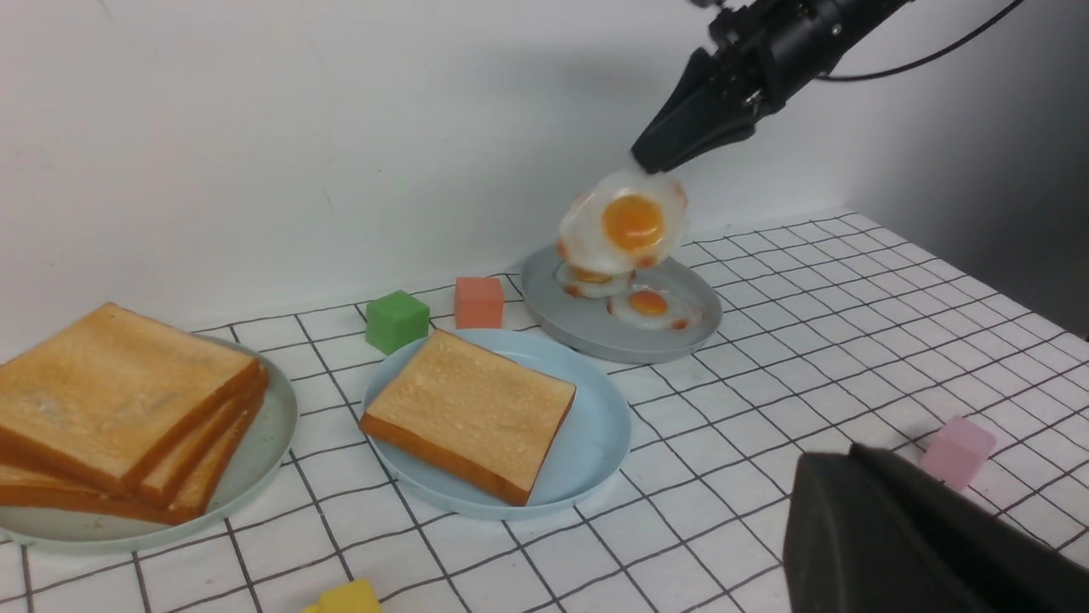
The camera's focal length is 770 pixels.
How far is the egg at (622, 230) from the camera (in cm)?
53.4
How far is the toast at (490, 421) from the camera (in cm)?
52.9
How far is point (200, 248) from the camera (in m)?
0.57
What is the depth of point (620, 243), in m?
0.53
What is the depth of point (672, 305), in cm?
72.4
